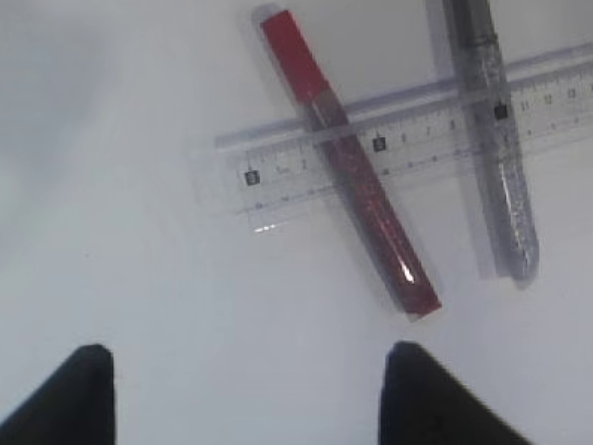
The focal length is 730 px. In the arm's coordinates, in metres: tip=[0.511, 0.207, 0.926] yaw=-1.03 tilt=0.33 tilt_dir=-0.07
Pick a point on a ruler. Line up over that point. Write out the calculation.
Ruler: pixel (417, 132)
Going straight down, the gripper lands at: (165, 244)
Offset right in the image ≈ 0.097 m
Offset up in the image ≈ 0.042 m
Image right, in the arm's axes = (cos(yaw), sin(yaw)) = (cos(-1.03), sin(-1.03)) = (0.515, -0.857)
Image up, in the arm's axes = (-sin(yaw), cos(yaw)) = (0.857, 0.515)
Move = offset right × image right + offset up × image up = 0.097 × (0.515, -0.857) + 0.042 × (0.857, 0.515) = (0.086, -0.061) m
Goal = tip + move = (0.511, 0.207) + (0.086, -0.061) = (0.597, 0.146) m
Length of the move = √(0.086² + (-0.061)²) = 0.105 m
Lined up already (within 0.02 m)? 0.105 ≥ 0.02, so no
